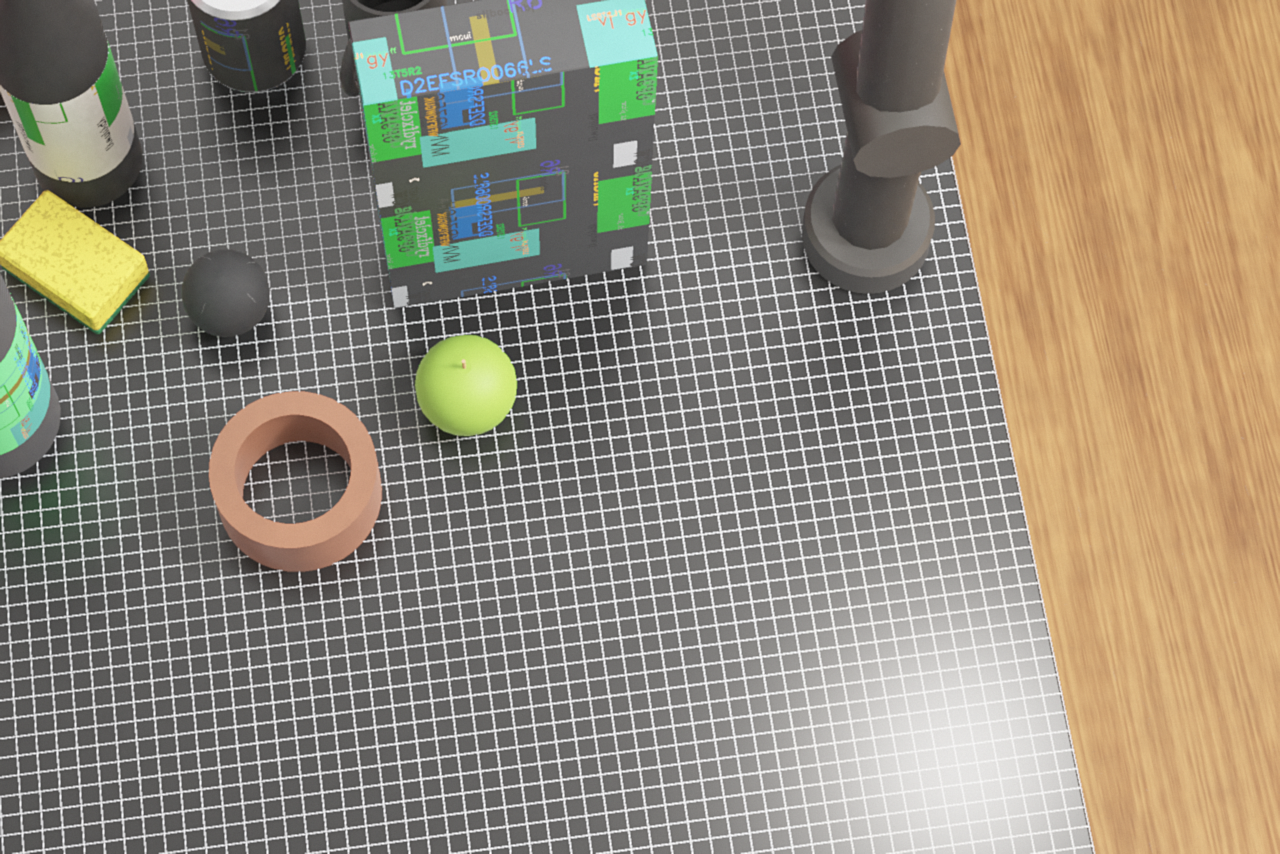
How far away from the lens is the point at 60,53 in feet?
5.722

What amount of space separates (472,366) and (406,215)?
0.113 metres

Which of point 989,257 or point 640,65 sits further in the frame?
point 989,257

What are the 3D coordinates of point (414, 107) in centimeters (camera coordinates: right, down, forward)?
(-13.3, -18.9, 164.2)

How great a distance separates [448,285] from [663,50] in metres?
0.245

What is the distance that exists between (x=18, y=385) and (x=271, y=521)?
181 mm

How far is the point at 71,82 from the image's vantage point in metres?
1.769

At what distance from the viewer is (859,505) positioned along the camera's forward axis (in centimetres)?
185.5

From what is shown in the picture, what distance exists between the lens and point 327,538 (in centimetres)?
178.9

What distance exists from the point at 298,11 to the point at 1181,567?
48.15 inches

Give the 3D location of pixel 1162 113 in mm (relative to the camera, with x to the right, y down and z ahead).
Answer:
(554, -332, 2951)

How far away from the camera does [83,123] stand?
1819mm

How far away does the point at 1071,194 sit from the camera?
114.70 inches

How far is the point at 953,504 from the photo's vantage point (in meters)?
1.857

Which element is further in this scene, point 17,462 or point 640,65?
point 17,462

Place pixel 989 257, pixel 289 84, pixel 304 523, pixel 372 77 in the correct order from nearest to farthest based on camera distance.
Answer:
pixel 372 77
pixel 304 523
pixel 289 84
pixel 989 257

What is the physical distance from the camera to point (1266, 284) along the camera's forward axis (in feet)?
9.448

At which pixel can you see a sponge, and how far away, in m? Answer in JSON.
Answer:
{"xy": [72, 262], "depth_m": 1.875}
